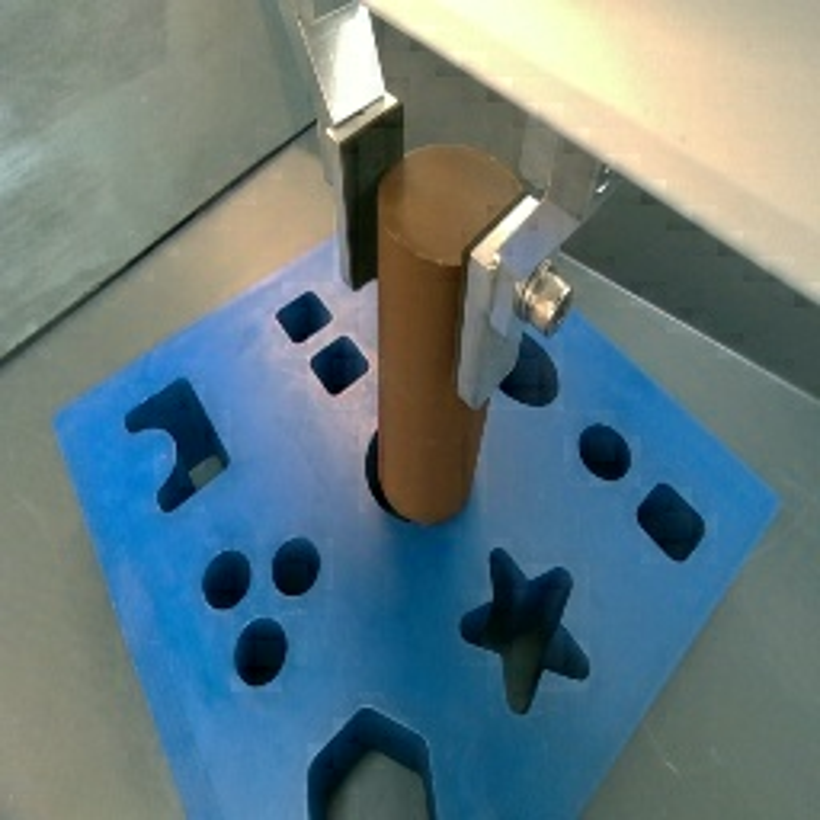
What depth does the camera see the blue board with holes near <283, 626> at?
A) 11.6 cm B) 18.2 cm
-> B) 18.2 cm
